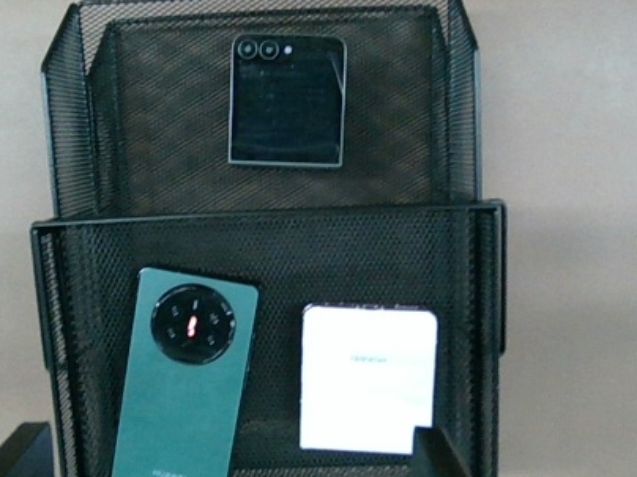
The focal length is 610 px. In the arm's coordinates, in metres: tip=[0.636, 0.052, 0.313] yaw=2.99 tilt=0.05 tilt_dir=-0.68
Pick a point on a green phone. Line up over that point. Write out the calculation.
Green phone: at (183, 422)
Going straight down, the gripper lands at: (277, 259)
Offset right in the picture ≈ -0.051 m
Offset up in the picture ≈ -0.076 m
Picture right, in the arm's axes = (cos(yaw), sin(yaw)) = (cos(2.99), sin(2.99)) = (-0.989, 0.151)
Picture up, in the arm's axes = (-sin(yaw), cos(yaw)) = (-0.151, -0.989)
Move = offset right × picture right + offset up × picture up = -0.051 × (-0.989, 0.151) + (-0.076) × (-0.151, -0.989) = (0.062, 0.067) m
Target = tip + move = (0.636, 0.052) + (0.062, 0.067) = (0.698, 0.119) m
Length of the move = √(0.062² + 0.067²) = 0.091 m
Lined up before the move (within 0.02 m)? 0.091 ≥ 0.02, so no
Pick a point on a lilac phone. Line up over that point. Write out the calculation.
Lilac phone: at (368, 380)
Going straight down, the gripper lands at: (277, 259)
Offset right in the picture ≈ 0.055 m
Offset up in the picture ≈ -0.046 m
Picture right, in the arm's axes = (cos(yaw), sin(yaw)) = (cos(2.99), sin(2.99)) = (-0.989, 0.151)
Picture up, in the arm's axes = (-sin(yaw), cos(yaw)) = (-0.151, -0.989)
Move = offset right × picture right + offset up × picture up = 0.055 × (-0.989, 0.151) + (-0.046) × (-0.151, -0.989) = (-0.047, 0.054) m
Target = tip + move = (0.636, 0.052) + (-0.047, 0.054) = (0.589, 0.106) m
Length of the move = √((-0.047)² + 0.054²) = 0.072 m
Lined up before the move (within 0.02 m)? 0.072 ≥ 0.02, so no
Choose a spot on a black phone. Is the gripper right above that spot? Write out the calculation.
Black phone: at (287, 99)
Going straight down, the gripper lands at: (277, 259)
Offset right in the picture ≈ 0.010 m
Offset up in the picture ≈ 0.115 m
Picture right, in the arm's axes = (cos(yaw), sin(yaw)) = (cos(2.99), sin(2.99)) = (-0.989, 0.151)
Picture up, in the arm's axes = (-sin(yaw), cos(yaw)) = (-0.151, -0.989)
Move = offset right × picture right + offset up × picture up = 0.010 × (-0.989, 0.151) + 0.115 × (-0.151, -0.989) = (-0.027, -0.112) m
Target = tip + move = (0.636, 0.052) + (-0.027, -0.112) = (0.609, -0.060) m
Length of the move = √((-0.027)² + (-0.112)²) = 0.115 m
Lined up (within 0.02 m)? 0.115 ≥ 0.02, so no
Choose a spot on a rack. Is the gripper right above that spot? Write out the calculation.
Rack: at (85, 93)
Going straight down, the gripper lands at: (277, 259)
Offset right in the picture ≈ -0.122 m
Offset up in the picture ≈ 0.122 m
Picture right, in the arm's axes = (cos(yaw), sin(yaw)) = (cos(2.99), sin(2.99)) = (-0.989, 0.151)
Picture up, in the arm's axes = (-sin(yaw), cos(yaw)) = (-0.151, -0.989)
Move = offset right × picture right + offset up × picture up = -0.122 × (-0.989, 0.151) + 0.122 × (-0.151, -0.989) = (0.102, -0.139) m
Target = tip + move = (0.636, 0.052) + (0.102, -0.139) = (0.738, -0.087) m
Length of the move = √(0.102² + (-0.139)²) = 0.172 m
Lined up (within 0.02 m)? 0.172 ≥ 0.02, so no
